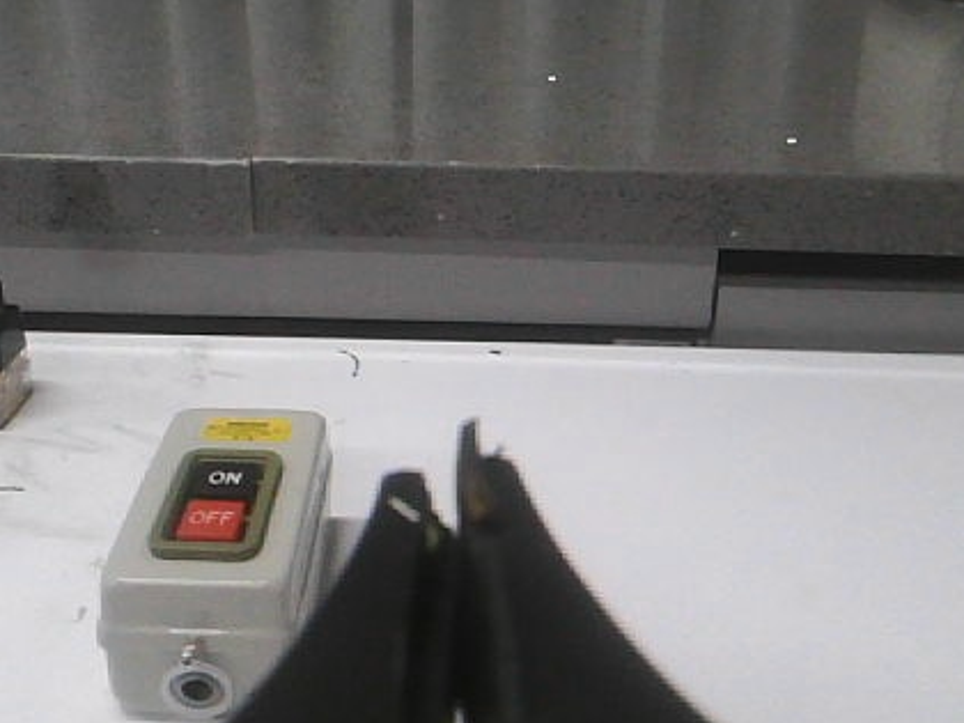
teleop here, will the switch box at 212,579 fit between the pads at 90 millimetres open? (yes/no)

Yes

Can you tell how far the switch box at 212,579 is from the camera? Answer in millimetres. Number only.

321

Tell me the actual length of the switch box at 212,579. Answer in millimetres. Number only.

104

